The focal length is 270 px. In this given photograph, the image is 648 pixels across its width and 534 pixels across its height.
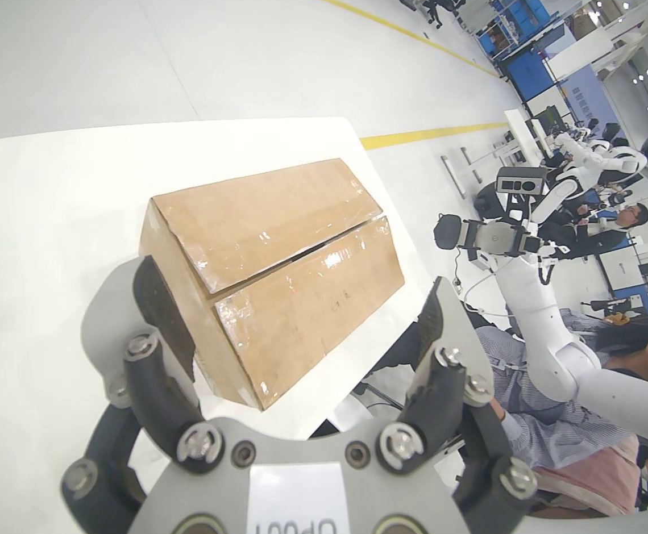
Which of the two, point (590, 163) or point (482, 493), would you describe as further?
point (590, 163)

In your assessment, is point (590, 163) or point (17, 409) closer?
point (17, 409)

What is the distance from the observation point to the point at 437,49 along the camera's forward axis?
4310 millimetres

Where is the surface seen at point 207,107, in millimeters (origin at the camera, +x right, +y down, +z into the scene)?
(-561, -768, 1254)

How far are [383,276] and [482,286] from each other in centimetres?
259.7

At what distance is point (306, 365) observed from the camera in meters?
0.302

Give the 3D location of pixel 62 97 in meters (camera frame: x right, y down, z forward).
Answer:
(-0.951, -0.617, 0.860)

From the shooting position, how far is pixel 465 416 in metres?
0.084

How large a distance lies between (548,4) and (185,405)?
8548mm

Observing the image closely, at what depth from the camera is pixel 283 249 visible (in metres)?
0.304

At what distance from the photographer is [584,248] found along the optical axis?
2997mm

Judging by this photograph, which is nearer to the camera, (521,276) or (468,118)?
(521,276)

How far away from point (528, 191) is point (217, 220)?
0.468 metres

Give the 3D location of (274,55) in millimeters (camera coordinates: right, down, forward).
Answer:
(-318, -1367, 1689)

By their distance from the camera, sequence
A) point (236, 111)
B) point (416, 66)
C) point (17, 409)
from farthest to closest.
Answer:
1. point (416, 66)
2. point (236, 111)
3. point (17, 409)

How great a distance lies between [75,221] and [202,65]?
55.04 inches

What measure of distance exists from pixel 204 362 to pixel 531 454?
3.285 ft

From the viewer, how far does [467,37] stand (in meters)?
6.103

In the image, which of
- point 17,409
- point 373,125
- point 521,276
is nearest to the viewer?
point 17,409

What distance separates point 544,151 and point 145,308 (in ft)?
20.387

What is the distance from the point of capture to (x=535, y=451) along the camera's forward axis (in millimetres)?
795

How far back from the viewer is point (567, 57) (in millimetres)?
5316

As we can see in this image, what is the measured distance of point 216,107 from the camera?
129.2 cm
